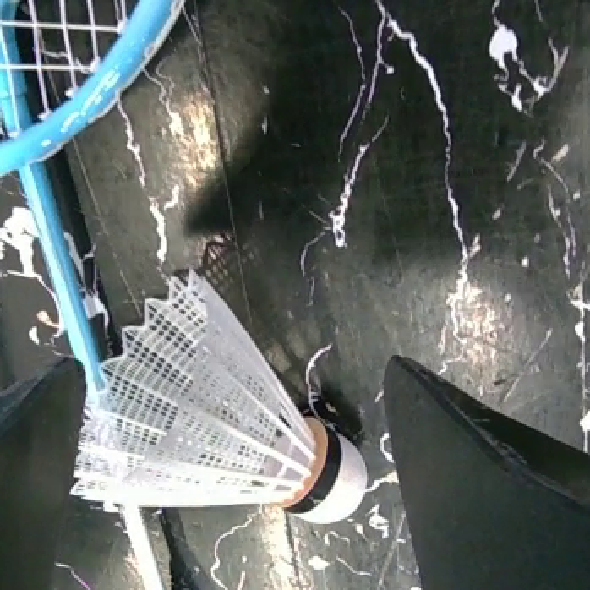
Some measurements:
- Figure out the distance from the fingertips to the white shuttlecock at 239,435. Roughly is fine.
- About 22 mm.
